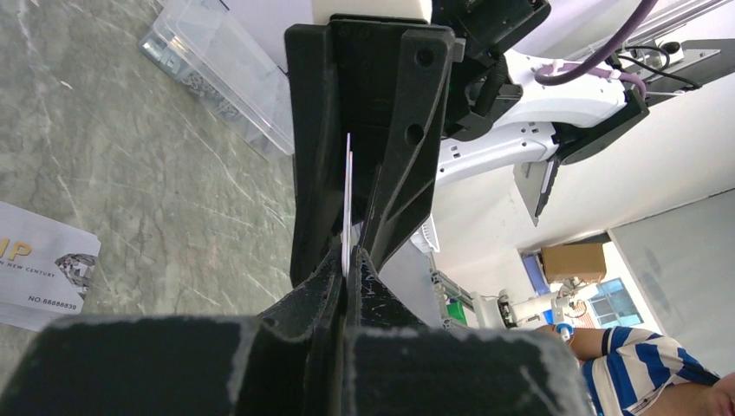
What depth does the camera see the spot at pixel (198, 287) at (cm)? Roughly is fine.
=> Looks like 33 centimeters.
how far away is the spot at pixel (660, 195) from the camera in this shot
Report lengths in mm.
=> Around 2133 millimeters.
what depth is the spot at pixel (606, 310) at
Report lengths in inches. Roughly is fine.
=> Estimated at 92 inches.
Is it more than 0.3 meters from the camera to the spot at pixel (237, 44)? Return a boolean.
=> true
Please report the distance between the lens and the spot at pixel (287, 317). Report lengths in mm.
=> It's roughly 78 millimeters from the lens.
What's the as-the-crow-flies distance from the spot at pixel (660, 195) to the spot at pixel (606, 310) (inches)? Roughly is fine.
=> Straight line: 30 inches.
